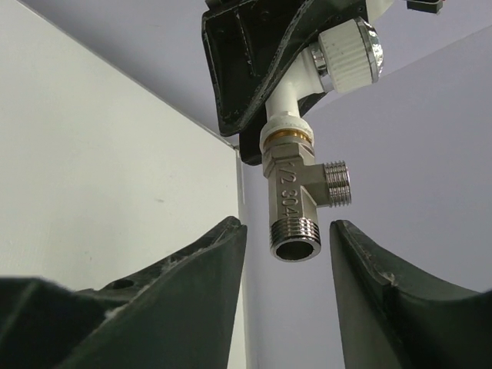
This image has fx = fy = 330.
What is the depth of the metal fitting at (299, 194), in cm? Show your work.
Actual span ≈ 3.5 cm
Edge pixels: (270, 197), (350, 189)
Apparent span = √((350 − 270)² + (197 − 189)²) = 80 px
Depth = focal length × actual span ÷ apparent span = 330 × 3.5 ÷ 80 = 14.4 cm
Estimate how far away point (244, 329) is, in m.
0.790
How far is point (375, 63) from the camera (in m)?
0.179
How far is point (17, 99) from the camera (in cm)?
51.0
